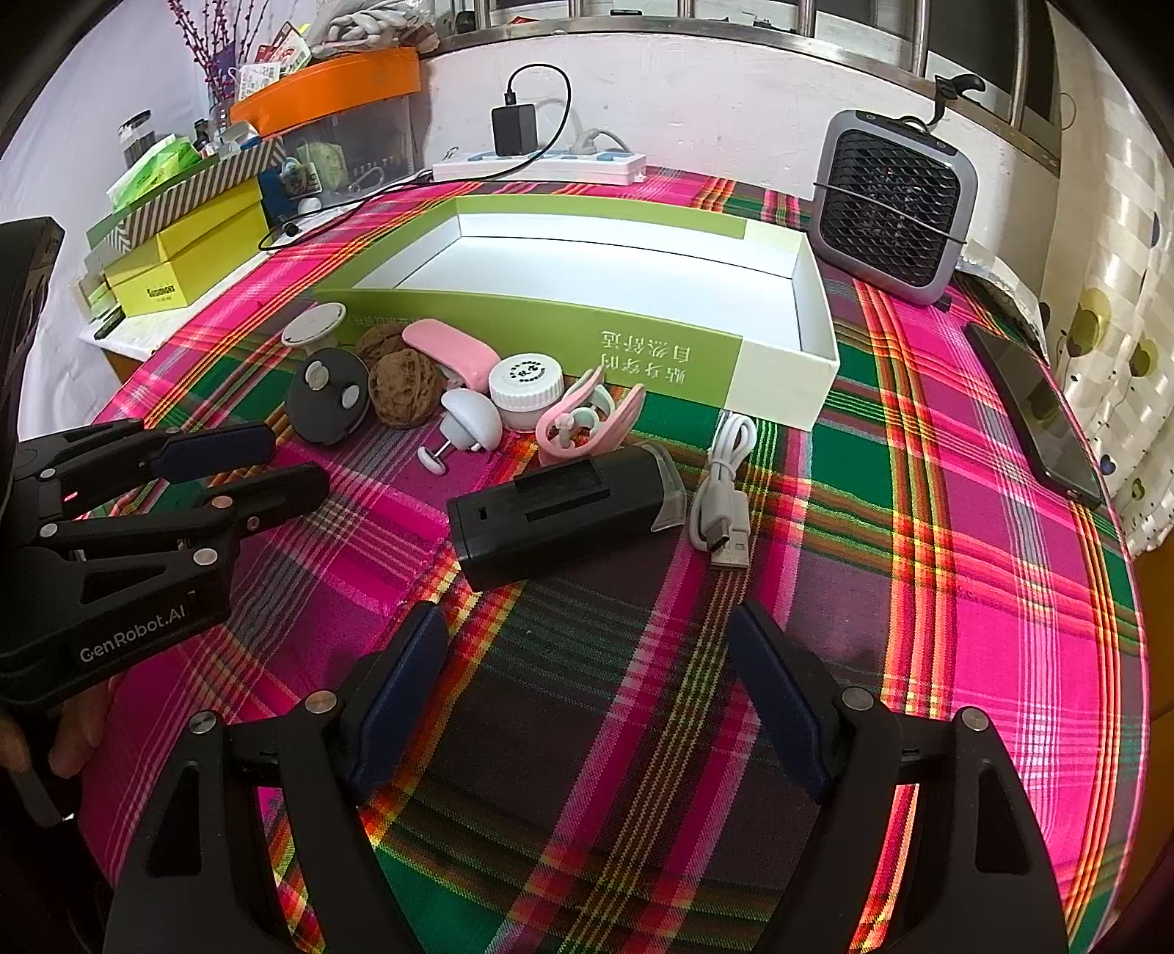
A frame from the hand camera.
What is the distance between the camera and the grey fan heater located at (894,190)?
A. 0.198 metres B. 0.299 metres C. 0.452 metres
A
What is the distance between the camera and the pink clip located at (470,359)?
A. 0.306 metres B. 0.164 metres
B
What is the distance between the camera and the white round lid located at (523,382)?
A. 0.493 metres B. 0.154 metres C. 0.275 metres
B
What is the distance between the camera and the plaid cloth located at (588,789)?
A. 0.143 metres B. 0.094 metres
B
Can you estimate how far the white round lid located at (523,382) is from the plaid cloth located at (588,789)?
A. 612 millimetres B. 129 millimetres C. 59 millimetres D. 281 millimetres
B
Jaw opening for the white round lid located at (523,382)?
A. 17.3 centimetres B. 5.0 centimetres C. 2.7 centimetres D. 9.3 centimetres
C
